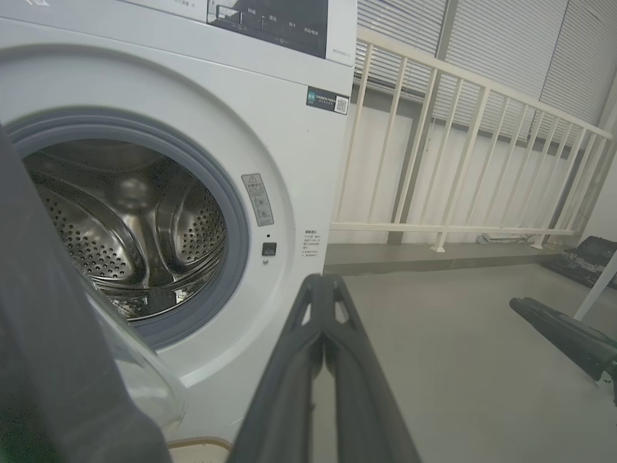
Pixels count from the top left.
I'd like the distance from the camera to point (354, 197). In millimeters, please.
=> roughly 1512 mm
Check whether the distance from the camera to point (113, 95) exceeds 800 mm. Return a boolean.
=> false
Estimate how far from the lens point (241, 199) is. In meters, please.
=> roughly 0.450 m
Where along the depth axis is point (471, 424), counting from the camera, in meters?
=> roughly 0.756 m
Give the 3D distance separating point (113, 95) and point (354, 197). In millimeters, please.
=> roughly 1239 mm
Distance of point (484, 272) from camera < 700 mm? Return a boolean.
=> false
